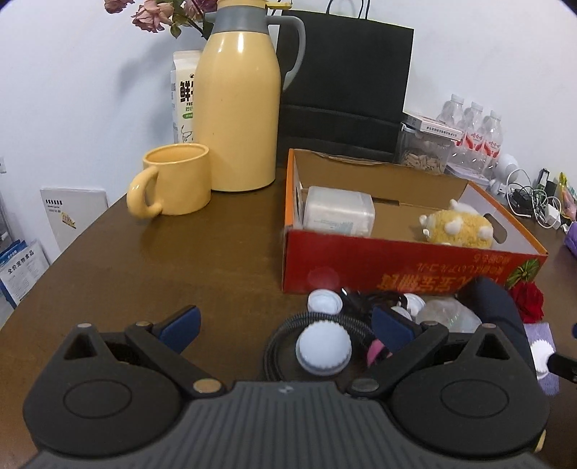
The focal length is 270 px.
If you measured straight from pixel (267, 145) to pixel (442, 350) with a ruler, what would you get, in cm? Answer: 37.6 centimetres
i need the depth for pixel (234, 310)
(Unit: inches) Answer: 8.8 inches
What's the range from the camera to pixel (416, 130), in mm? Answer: 427 millimetres
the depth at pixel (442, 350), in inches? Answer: 3.1 inches
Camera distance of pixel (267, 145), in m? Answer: 0.395 metres
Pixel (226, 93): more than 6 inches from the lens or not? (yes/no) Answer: Yes
